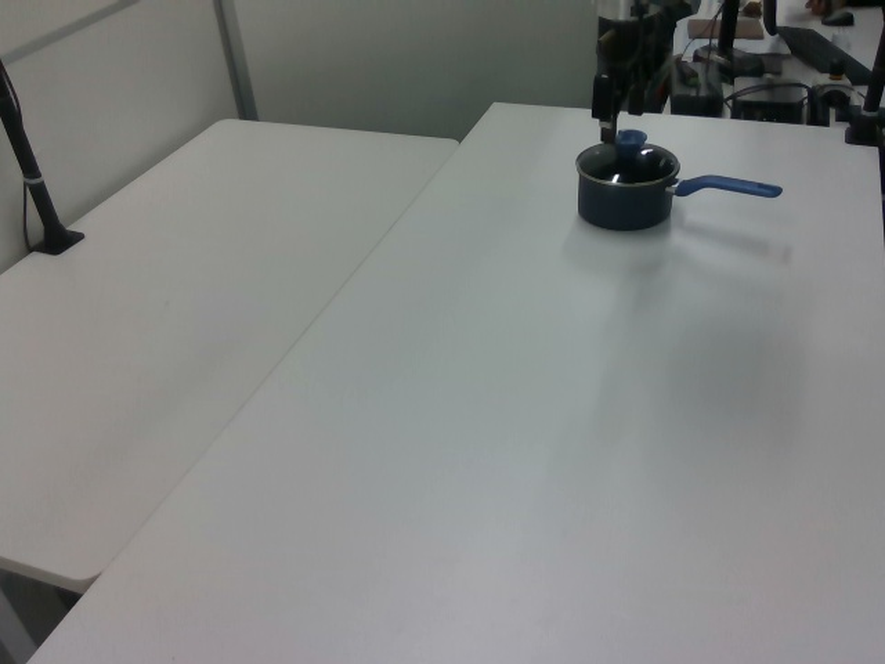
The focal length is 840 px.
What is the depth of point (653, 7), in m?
1.074
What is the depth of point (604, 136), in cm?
117.9
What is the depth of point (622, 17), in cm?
107.6
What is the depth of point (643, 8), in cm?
106.0
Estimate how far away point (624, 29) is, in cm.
109.1
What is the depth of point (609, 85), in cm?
111.3
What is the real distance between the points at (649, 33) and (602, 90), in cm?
9.2
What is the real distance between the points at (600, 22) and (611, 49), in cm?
3.7
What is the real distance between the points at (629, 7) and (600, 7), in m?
0.041
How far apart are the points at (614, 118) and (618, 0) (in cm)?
15.5
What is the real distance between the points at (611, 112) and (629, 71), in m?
0.063
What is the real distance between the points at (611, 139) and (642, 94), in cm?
9.7
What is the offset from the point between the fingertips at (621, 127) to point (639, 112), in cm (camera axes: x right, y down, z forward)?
3.1, -2.7, 2.0
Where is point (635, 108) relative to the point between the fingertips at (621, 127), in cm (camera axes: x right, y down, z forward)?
2.4, -3.3, 2.0
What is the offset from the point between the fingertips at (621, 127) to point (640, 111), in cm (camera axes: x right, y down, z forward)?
3.2, -2.8, 1.7
